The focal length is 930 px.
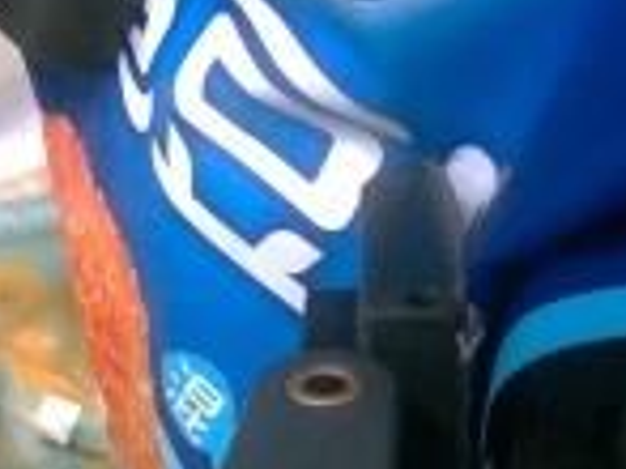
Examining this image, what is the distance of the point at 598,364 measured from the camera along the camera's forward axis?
0.08m

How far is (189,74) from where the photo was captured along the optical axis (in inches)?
5.39

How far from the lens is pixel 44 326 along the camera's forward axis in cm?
25.9

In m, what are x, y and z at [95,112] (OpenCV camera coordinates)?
(-0.036, -0.020, 0.155)

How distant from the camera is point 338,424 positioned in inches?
2.65

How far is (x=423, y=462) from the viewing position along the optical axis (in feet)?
0.26

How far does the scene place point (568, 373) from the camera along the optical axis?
7.8 cm

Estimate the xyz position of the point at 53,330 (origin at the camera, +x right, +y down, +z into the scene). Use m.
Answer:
(-0.071, 0.026, 0.261)

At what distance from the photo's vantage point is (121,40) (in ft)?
0.44

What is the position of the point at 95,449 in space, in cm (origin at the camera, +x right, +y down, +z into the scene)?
(-6.0, 5.9, 26.3)

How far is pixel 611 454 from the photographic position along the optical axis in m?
0.08

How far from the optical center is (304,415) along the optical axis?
69mm
